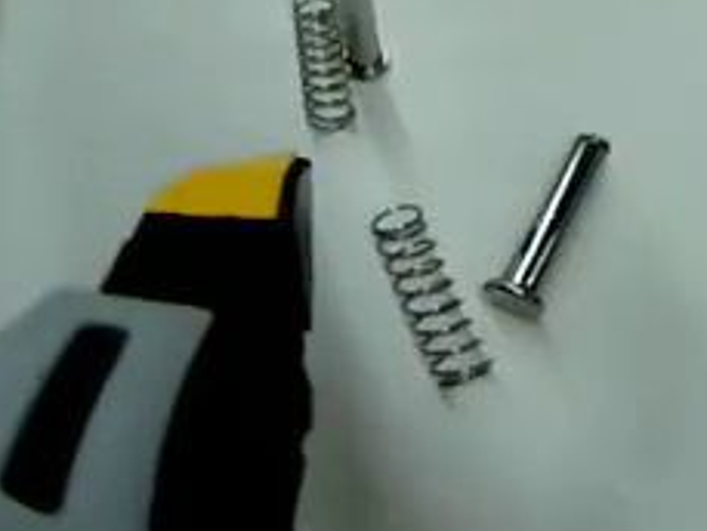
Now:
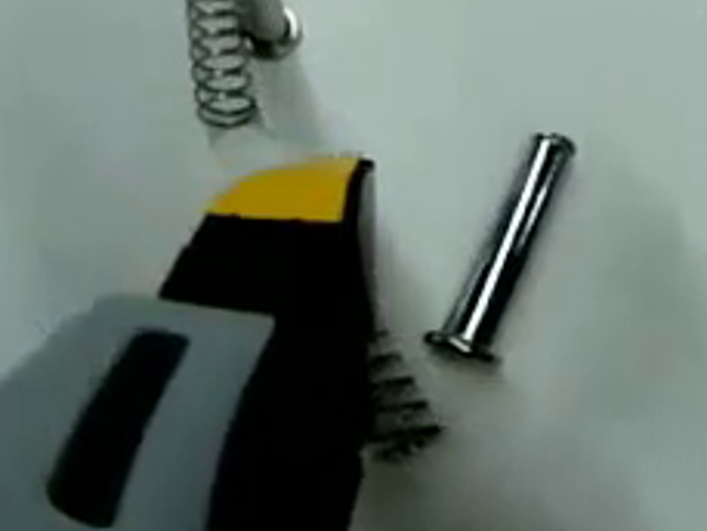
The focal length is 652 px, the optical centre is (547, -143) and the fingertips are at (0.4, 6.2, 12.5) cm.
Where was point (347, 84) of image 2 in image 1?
[425, 103]
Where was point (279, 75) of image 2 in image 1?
[372, 92]
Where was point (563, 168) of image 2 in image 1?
[600, 161]
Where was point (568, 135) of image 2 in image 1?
[605, 137]
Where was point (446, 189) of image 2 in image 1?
[504, 183]
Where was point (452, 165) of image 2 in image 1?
[510, 159]
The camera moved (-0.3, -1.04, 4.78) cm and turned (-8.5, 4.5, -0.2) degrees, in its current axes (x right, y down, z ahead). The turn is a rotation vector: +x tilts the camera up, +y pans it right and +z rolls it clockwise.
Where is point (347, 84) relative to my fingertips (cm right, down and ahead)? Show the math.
Same point in image 1: (425, 103)
Lens distortion: noticeable, but triangulation still works here
Without the rotation = (425, 103) rotated by (8.5, -4.5, 0.2) degrees = (377, 0)
Disparity in y = 0 − 84 = -84 px
Pixels from centre = 0 − (-143) = 143 px
Depth = (focal length × move down − pixels from centre × move ahead) / disparity = (652 × (-1.04) − 143 × 4.78) / (-84) = (-678.08 − 683.54) / (-84) = -1361.62 / (-84) = 16.2 cm
Right of the camera ≈ -5.4 cm
Down from the camera ≈ 6.1 cm
From the fingertips = (right, down, depth) − fingertips = (-5.4, 6.1, 16.2) − (0.4, 6.2, 12.5) = (-5.8, -0.1, 3.7) cm
If I closed now, would that point be between the fingertips? no
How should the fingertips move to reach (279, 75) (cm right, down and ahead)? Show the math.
Same point in image 1: (372, 92)
Lens distortion: noticeable, but triangulation still works here
Without the rotation = (372, 92) rotated by (8.5, -4.5, 0.2) degrees = (324, -9)
Disparity in y = -9 − 75 = -84 px
Pixels from centre = -9 − (-143) = 134 px
Depth = (focal length × move down − pixels from centre × move ahead) / disparity = (652 × (-1.04) − 134 × 4.78) / (-84) = (-678.08 − 640.52) / (-84) = -1318.6 / (-84) = 15.7 cm
Right of the camera ≈ -7.1 cm
Down from the camera ≈ 5.8 cm
From the fingertips = (right, down, depth) − fingertips = (-7.1, 5.8, 15.7) − (0.4, 6.2, 12.5) = (-7.5, -0.4, 3.2) cm
If I closed now, would that point be between the fingertips? no
